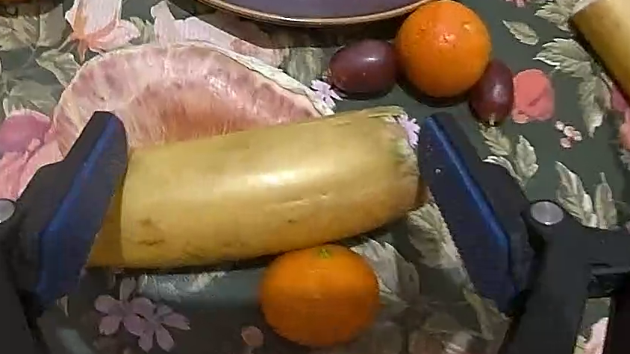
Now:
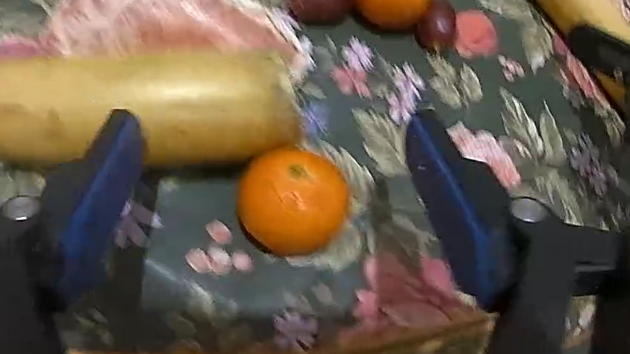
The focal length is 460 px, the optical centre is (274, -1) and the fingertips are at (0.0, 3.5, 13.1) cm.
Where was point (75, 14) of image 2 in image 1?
[87, 93]
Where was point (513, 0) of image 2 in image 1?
[570, 50]
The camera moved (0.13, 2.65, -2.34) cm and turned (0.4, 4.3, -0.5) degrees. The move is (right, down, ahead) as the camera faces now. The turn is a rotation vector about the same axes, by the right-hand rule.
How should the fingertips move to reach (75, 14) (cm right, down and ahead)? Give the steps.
In image 1: (87, 93)
Lens distortion: large, but it has little effect on this depth
Corrected for the turn = (87, 93) rotated by (-0.4, -4.3, 0.5) degrees = (44, 98)
Disparity in y = 98 − 14 = 84 px
Pixels from centre = 98 − (-1) = 99 px
Depth = (focal length × move down − pixels from centre × move ahead) / disparity = (460 × 2.65 − 99 × (-2.34)) / 84 = (1219 − (-231.66)) / 84 = 1450.66 / 84 = 17.3 cm
Right of the camera ≈ -8.0 cm
Down from the camera ≈ 0.6 cm
Offset = (right, down, depth) − fingertips = (-8.0, 0.6, 17.3) − (0.0, 3.5, 13.1) = (-8.0, -2.9, 4.2) cm
Between the fingers? no
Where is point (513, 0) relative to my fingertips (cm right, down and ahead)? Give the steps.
In image 1: (570, 50)
Lens distortion: too large to triangulate
Depth by eye ≈ 21.6 cm
Right of the camera ≈ 12.4 cm
Down from the camera ≈ 0.1 cm
Offset = (right, down, depth) − fingertips = (12.4, 0.1, 21.6) − (0.0, 3.5, 13.1) = (12.4, -3.4, 8.5) cm
Between the fingers? no
